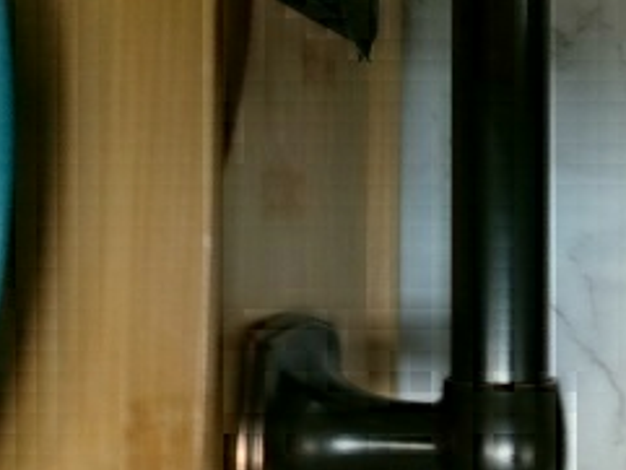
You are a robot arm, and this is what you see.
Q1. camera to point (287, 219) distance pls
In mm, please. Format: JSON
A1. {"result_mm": 184}

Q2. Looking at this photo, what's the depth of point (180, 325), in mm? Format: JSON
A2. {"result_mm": 142}

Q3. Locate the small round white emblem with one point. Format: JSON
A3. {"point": null}

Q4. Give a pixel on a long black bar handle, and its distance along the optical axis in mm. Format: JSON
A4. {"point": [500, 175], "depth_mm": 165}

